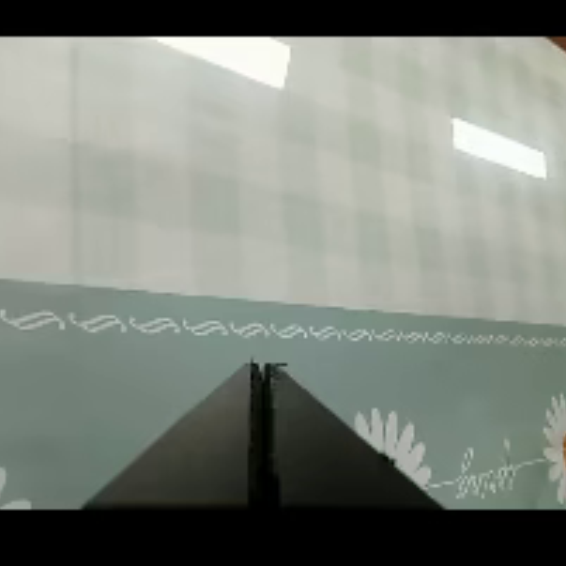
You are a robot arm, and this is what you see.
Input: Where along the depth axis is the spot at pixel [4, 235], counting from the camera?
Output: 12.5 inches
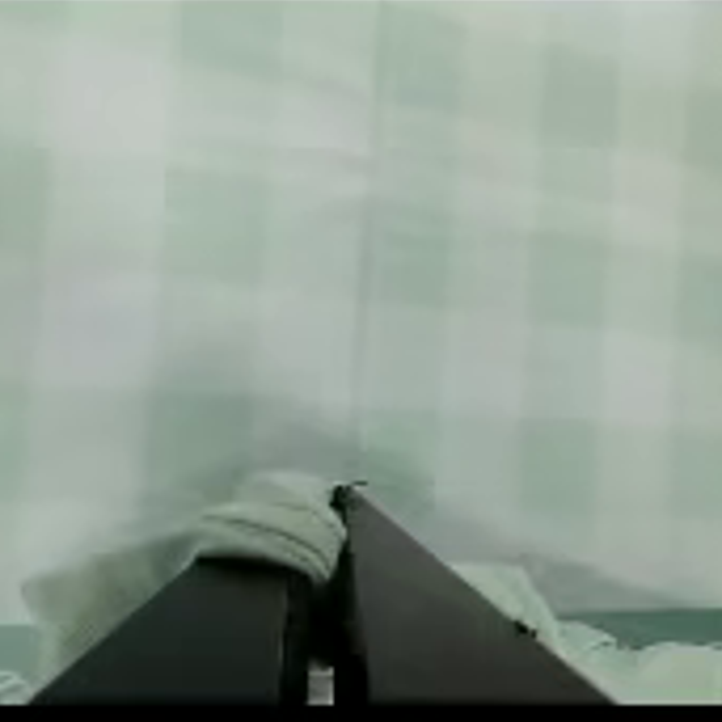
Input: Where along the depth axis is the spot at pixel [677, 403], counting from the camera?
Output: 17.8 inches
